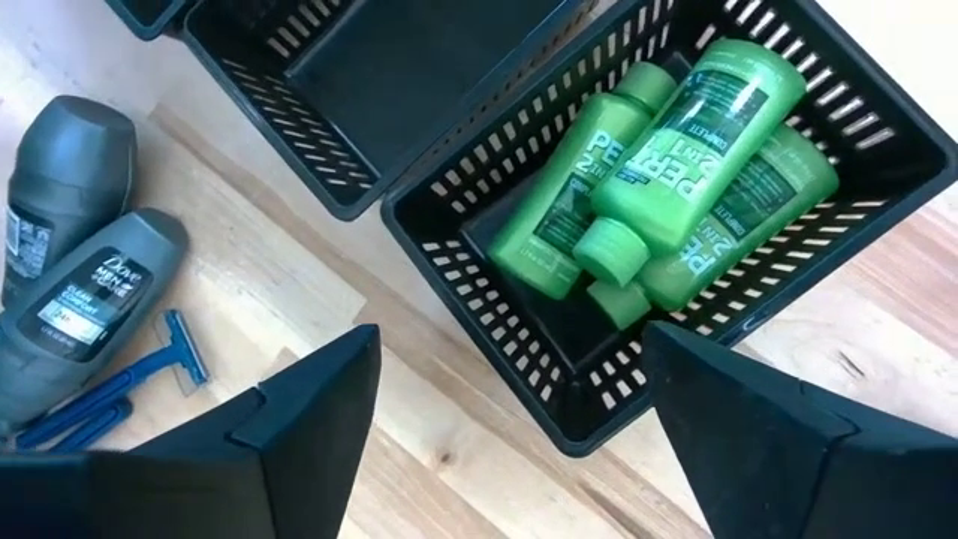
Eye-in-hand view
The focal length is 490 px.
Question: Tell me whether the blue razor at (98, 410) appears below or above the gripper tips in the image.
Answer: Below

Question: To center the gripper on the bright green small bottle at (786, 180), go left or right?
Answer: Right

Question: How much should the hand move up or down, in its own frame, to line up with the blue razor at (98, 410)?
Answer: Down: 9.6 centimeters

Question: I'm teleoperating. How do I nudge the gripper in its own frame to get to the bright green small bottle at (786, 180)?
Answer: Right: 10.1 centimeters, up: 2.4 centimeters, forward: 7.9 centimeters

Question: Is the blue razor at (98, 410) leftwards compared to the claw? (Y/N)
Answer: Y

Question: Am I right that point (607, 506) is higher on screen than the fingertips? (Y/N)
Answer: N

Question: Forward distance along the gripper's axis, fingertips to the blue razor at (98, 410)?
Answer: 10.7 centimeters

